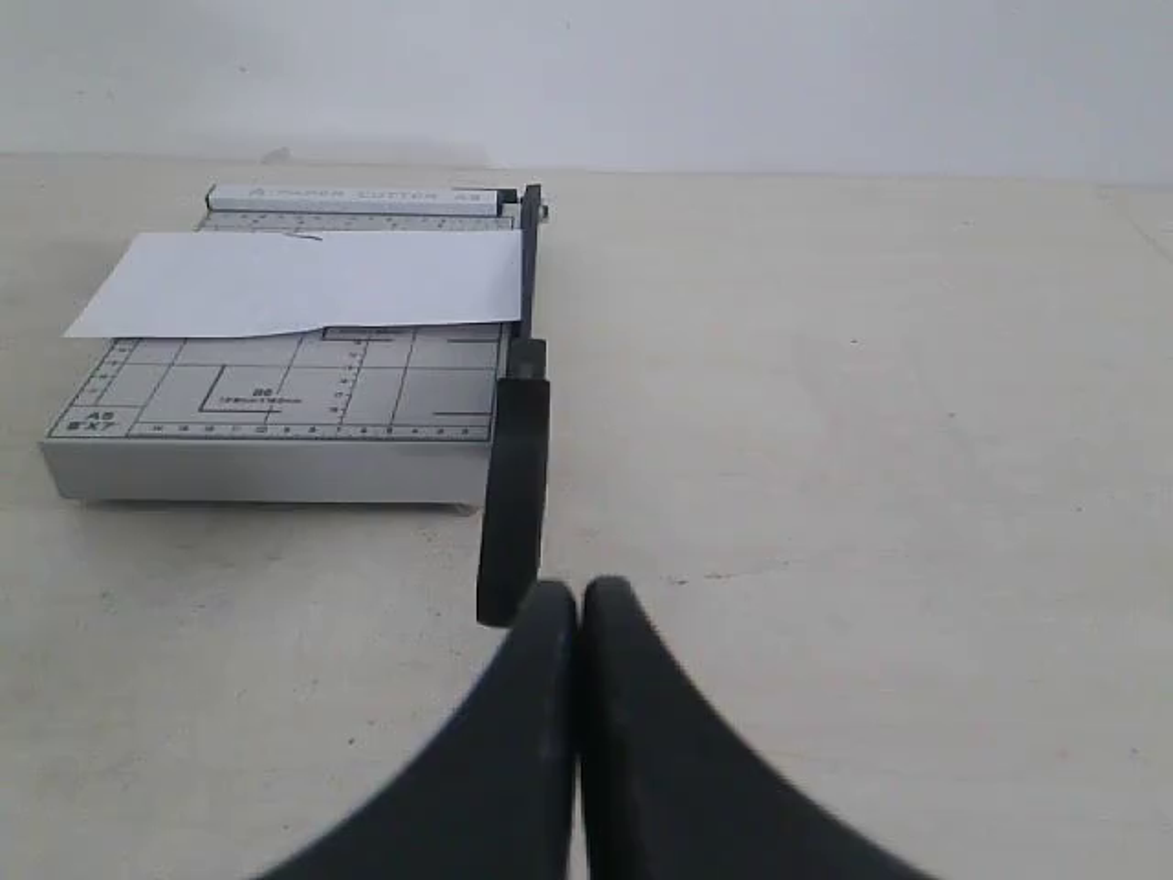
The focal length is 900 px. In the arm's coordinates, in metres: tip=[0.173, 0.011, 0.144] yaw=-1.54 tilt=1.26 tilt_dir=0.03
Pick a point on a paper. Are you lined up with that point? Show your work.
Paper: at (180, 283)
Where the gripper would land if lowered straight down: below the image
Error right in the image: about -0.192 m
Error up in the image: about 0.311 m
Image right, in the arm's axes = (cos(yaw), sin(yaw)) = (cos(-1.54), sin(-1.54)) = (0.031, -1.000)
Image up, in the arm's axes = (-sin(yaw), cos(yaw)) = (1.000, 0.031)
Move = error right * image right + error up * image up = -0.192 * (0.031, -1.000) + 0.311 * (1.000, 0.031) = (0.305, 0.202) m
Target = tip + move = (0.173, 0.011) + (0.305, 0.202) = (0.478, 0.213) m
Length of the move = sqrt(0.305^2 + 0.202^2) = 0.366 m
Lined up (within 0.02 m)? 0.366 >= 0.02, so no
